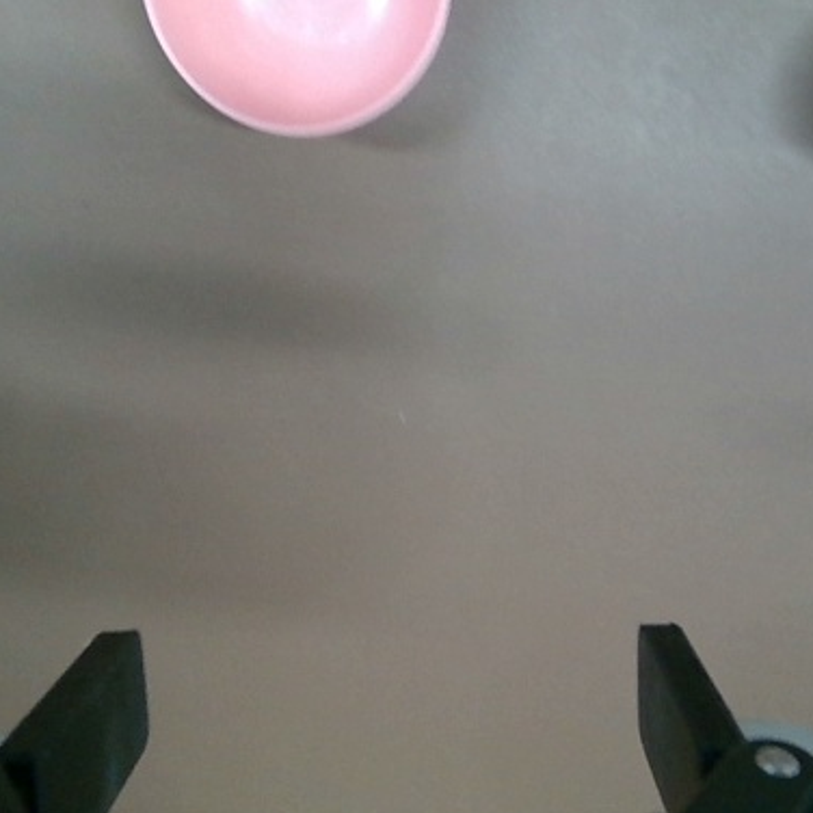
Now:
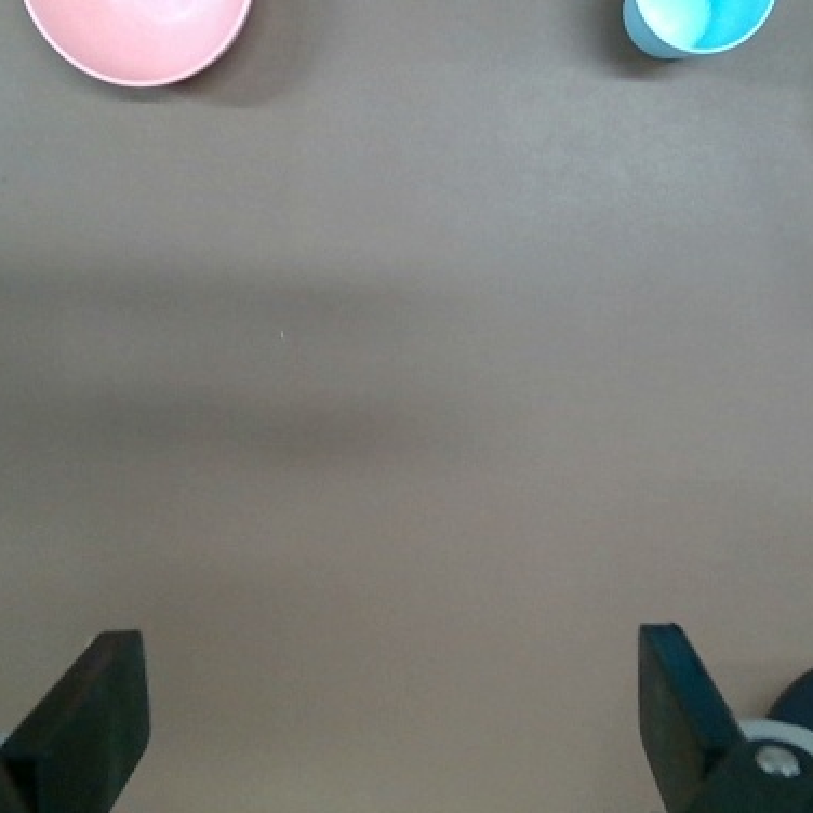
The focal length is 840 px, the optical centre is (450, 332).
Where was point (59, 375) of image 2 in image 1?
[135, 433]
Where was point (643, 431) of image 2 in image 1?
[787, 552]
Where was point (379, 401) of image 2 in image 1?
[502, 495]
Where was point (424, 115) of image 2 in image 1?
[603, 184]
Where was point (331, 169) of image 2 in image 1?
[484, 235]
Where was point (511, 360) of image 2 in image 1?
[657, 465]
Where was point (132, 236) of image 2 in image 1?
[237, 288]
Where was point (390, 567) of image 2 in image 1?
[488, 665]
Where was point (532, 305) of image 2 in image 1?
[692, 410]
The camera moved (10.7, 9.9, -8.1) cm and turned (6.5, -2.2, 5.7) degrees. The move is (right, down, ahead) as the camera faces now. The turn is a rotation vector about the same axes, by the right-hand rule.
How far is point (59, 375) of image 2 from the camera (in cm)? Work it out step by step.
Same point in image 1: (135, 433)
Lens distortion: small
Without the rotation = (135, 433) rotated by (-6.5, 2.2, -5.7) degrees = (181, 559)
Shift in y = 559 − 375 = 184 px
Pixels from centre = 559 − 332 = 227 px
Depth = (focal length × move down − pixels from centre × move ahead) ÷ shift = (840 × 9.9 − 227 × (-8.1)) ÷ 184 = (8316 − (-1838.7)) ÷ 184 = 10154.7 ÷ 184 = 55.2 cm
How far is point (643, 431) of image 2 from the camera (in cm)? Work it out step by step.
Same point in image 1: (787, 552)
Lens distortion: small
Without the rotation = (787, 552) rotated by (-6.5, 2.2, -5.7) degrees = (864, 623)
Shift in x = 864 − 643 = 221 px
Pixels from centre = 864 − 450 = 414 px
Depth = (focal length × move right − pixels from centre × move ahead) ÷ shift = (840 × 10.7 − 414 × (-8.1)) ÷ 221 = (8988 − (-3353.4)) ÷ 221 = 12341.4 ÷ 221 = 55.8 cm
